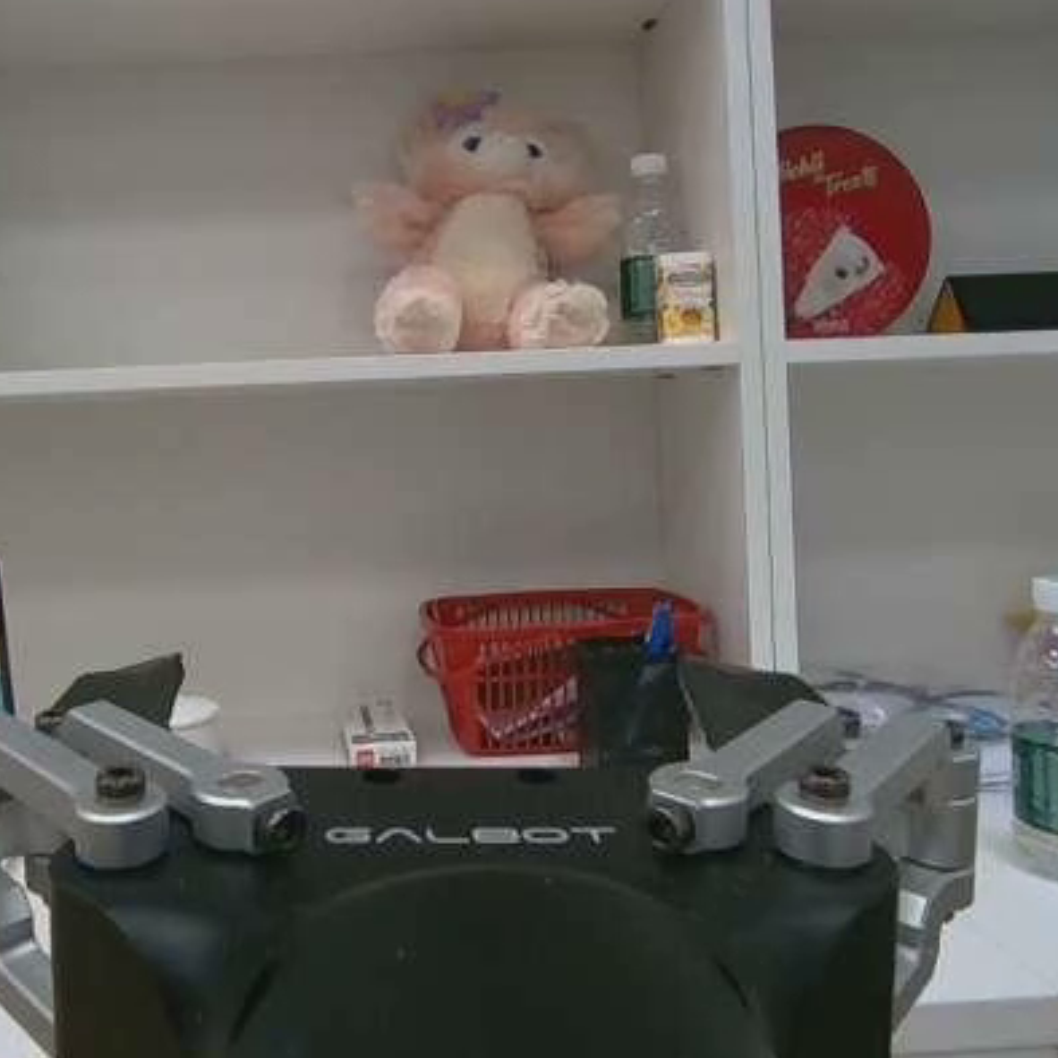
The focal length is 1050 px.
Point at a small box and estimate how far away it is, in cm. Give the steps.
Location: (374, 734)
Endpoints: (345, 733), (412, 733)
Apparent size = 412 - 345 = 67 px
Actual size: about 5.9 cm
Distance from the camera = focal length * actual size / apparent size = 1050 * 5.9 / 67 = 92.5 cm
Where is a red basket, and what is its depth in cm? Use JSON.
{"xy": [498, 653], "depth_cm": 89.2}
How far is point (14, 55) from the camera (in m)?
1.02
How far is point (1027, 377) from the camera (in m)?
1.08
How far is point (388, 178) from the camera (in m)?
1.07
